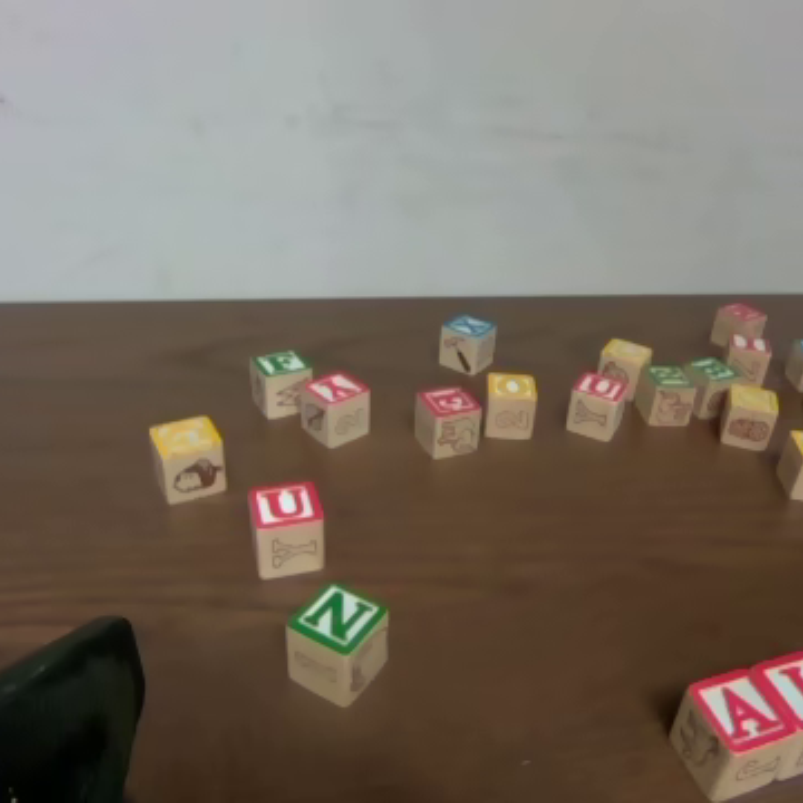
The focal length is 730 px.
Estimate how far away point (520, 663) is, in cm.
30.5
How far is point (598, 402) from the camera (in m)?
0.45
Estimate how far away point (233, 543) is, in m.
0.35
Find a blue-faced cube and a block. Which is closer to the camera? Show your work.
Blue-faced cube: pixel (467, 335), depth ≈ 50.6 cm
Block: pixel (337, 627), depth ≈ 27.3 cm
Depths: 27.3 < 50.6
Answer: block
